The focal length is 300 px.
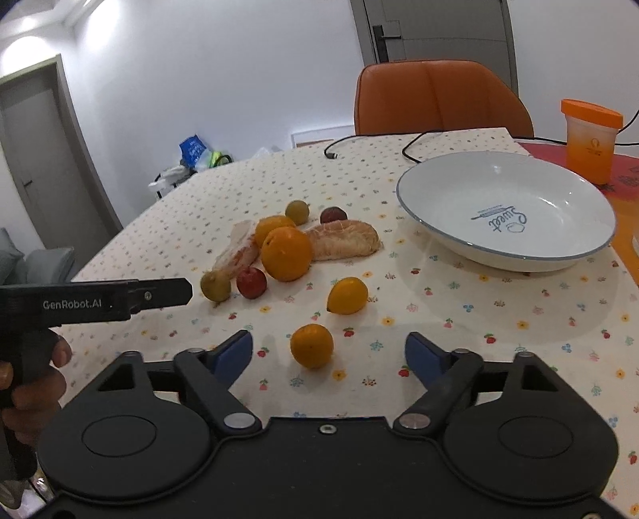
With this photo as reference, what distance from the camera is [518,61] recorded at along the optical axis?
1.08 m

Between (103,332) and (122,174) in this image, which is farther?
(122,174)

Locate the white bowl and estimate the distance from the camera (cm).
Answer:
[439, 208], 26.1 cm

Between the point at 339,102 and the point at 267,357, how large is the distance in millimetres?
1686

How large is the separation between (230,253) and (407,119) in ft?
1.77

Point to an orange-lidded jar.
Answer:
(590, 139)

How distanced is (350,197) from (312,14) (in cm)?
157.8

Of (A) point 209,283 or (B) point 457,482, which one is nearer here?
(B) point 457,482

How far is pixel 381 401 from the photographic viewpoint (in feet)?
0.46

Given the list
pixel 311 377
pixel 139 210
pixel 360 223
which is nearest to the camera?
pixel 311 377

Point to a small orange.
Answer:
(312, 345)

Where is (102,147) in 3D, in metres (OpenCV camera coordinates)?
(-2.047, -1.050, 1.970)

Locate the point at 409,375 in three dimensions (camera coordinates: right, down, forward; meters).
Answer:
(0.043, 0.060, 0.149)

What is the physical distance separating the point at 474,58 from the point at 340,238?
1641mm

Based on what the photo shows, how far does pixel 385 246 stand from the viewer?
9.62 inches

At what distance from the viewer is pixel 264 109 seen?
5.358 feet

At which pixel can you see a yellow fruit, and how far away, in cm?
(347, 295), 18.6 cm

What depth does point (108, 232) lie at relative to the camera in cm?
224.0

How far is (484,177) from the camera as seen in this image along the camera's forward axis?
0.921 feet

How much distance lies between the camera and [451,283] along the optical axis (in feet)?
0.64

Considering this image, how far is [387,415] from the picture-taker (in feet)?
0.43
